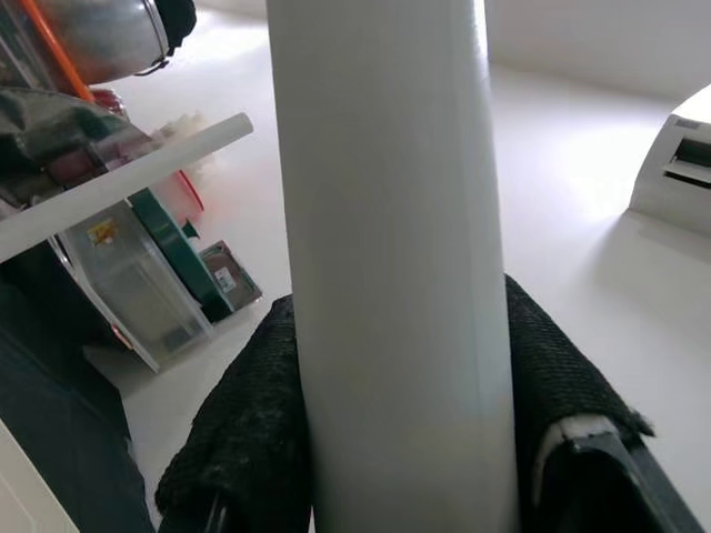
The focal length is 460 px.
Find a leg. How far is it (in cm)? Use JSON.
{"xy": [389, 244], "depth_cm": 5.9}
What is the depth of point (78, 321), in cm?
83.0
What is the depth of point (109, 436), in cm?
77.7
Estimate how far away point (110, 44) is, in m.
1.01
